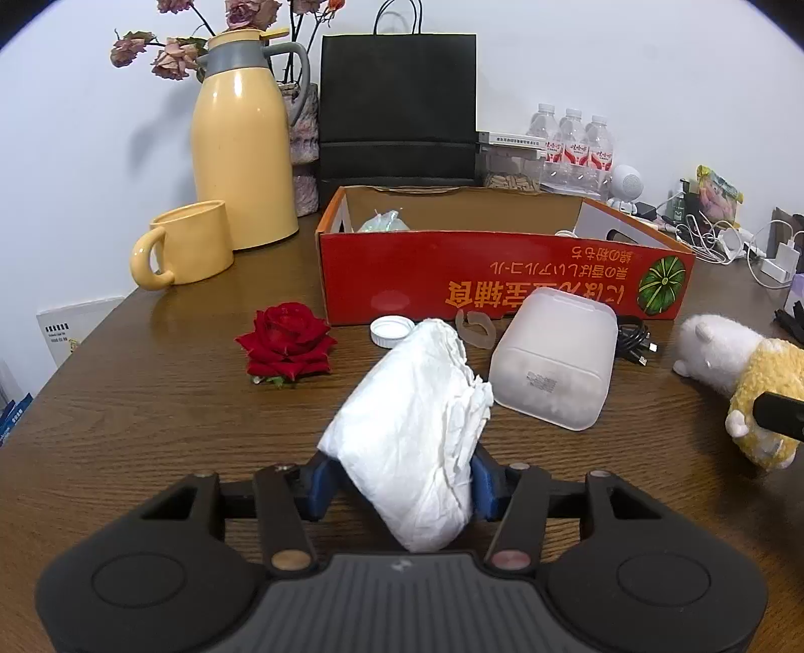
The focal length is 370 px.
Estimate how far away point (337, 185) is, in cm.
56.1
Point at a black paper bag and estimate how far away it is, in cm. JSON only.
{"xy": [399, 105], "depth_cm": 49.3}
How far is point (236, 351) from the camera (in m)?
0.250
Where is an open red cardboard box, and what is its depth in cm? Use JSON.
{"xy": [502, 281], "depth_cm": 25.8}
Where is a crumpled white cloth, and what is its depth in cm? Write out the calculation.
Position in the image: (417, 427)
Endpoints: (366, 374), (471, 482)
Size in pixels = √((471 - 366)² + (482 - 374)²) = 151 px
Real size ≈ 5.3 cm
Distance from the camera = focal length · real size / size in pixels = 370 · 5.3 / 151 = 13.0 cm
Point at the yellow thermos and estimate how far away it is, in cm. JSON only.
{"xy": [241, 145], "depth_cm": 37.2}
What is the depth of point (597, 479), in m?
0.090
